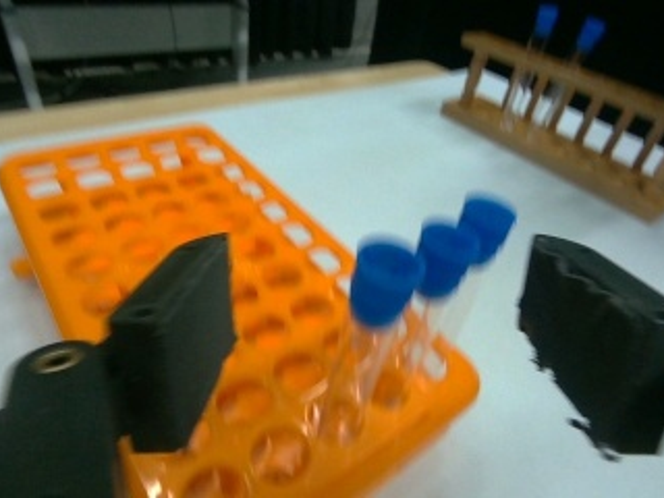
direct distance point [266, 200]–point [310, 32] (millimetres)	2482
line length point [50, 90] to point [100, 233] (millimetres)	1955
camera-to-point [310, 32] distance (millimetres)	2445
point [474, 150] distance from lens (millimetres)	448
